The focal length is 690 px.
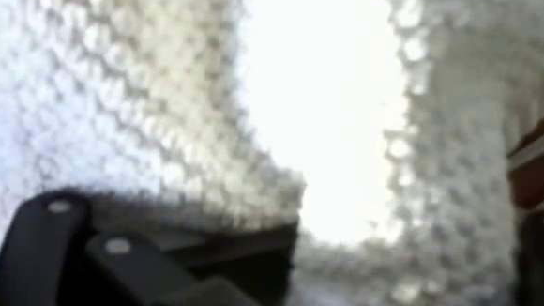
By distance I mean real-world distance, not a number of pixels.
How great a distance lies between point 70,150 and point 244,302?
0.051 metres

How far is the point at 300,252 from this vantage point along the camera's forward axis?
4.59 inches

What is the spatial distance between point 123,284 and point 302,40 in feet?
0.171

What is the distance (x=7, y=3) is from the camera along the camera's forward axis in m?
0.119

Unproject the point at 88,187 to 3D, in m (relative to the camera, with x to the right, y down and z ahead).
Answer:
(-0.035, 0.007, 0.131)

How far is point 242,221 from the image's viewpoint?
0.133m

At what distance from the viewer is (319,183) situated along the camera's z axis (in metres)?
0.116

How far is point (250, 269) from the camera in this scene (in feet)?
0.391

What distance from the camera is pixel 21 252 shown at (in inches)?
4.34

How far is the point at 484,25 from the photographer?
115 millimetres

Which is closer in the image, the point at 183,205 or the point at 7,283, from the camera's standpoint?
the point at 7,283

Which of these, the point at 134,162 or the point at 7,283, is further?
the point at 134,162

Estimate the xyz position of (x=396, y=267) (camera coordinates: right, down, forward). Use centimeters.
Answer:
(1.9, 1.7, 10.8)

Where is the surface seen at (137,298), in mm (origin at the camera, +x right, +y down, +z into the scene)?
(-20, 21, 100)

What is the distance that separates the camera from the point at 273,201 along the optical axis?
13.4 cm

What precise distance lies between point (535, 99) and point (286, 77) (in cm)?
4.3

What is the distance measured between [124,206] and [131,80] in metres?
0.026

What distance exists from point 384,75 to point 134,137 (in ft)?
0.152

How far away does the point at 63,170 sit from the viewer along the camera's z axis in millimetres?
131

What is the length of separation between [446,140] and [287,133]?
0.030 metres
